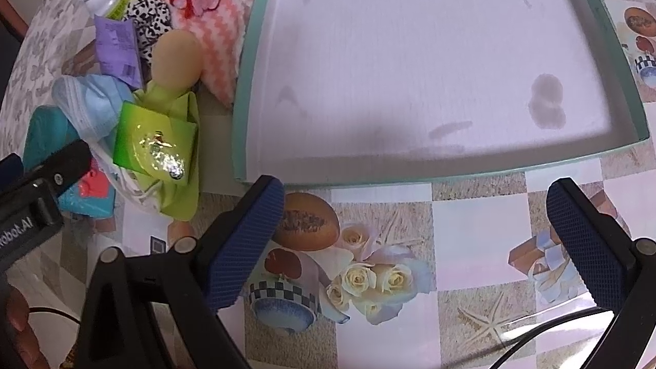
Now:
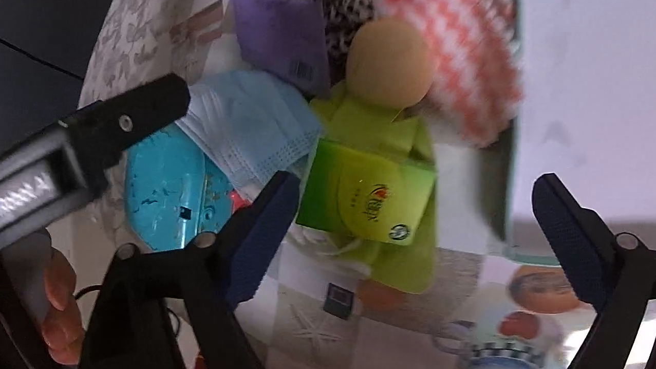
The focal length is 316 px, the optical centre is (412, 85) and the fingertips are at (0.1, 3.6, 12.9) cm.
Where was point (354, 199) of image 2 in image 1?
[143, 142]
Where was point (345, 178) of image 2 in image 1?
[138, 127]
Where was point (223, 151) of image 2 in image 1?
[77, 116]
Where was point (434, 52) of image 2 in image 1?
[207, 51]
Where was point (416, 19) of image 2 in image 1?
[197, 30]
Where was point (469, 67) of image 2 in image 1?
[226, 57]
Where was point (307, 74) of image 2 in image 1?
[131, 73]
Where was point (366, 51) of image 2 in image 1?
[158, 52]
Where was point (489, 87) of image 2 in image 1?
[233, 67]
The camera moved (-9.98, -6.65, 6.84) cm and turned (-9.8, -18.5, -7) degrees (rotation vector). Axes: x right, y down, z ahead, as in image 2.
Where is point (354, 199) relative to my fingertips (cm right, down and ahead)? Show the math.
In image 1: (143, 142)
Lens distortion: large, but it mostly cancels out here
Corrected for the turn = (143, 142) rotated by (9.8, 18.5, 7) degrees = (285, 60)
Disparity in y = 60 − 199 = -139 px
Pixels from centre = 60 − 85 = -25 px
Depth = (focal length × move down − pixels from centre × move ahead) ÷ disparity = (316 × (-6.65) − (-25) × 6.84) ÷ (-139) = (-2101.4 − (-171)) ÷ (-139) = -1930.4 ÷ (-139) = 13.9 cm
Right of the camera ≈ -2.7 cm
Down from the camera ≈ 5.3 cm
Offset = (right, down, depth) − fingertips = (-2.7, 5.3, 13.9) − (0.1, 3.6, 12.9) = (-2.8, 1.7, 1.0) cm
Between the fingers? no
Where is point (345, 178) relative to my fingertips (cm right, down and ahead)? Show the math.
In image 1: (138, 127)
Lens distortion: large, but it mostly cancels out here
Corrected for the turn = (138, 127) rotated by (9.8, 18.5, 7) degrees = (282, 48)
Disparity in y = 48 − 178 = -130 px
Pixels from centre = 48 − 85 = -37 px
Depth = (focal length × move down − pixels from centre × move ahead) ÷ disparity = (316 × (-6.65) − (-37) × 6.84) ÷ (-130) = (-2101.4 − (-253.08)) ÷ (-130) = -1848.32 ÷ (-130) = 14.2 cm
Right of the camera ≈ -3.1 cm
Down from the camera ≈ 4.4 cm
Offset = (right, down, depth) − fingertips = (-3.1, 4.4, 14.2) − (0.1, 3.6, 12.9) = (-3.2, 0.8, 1.3) cm
Between the fingers? maybe
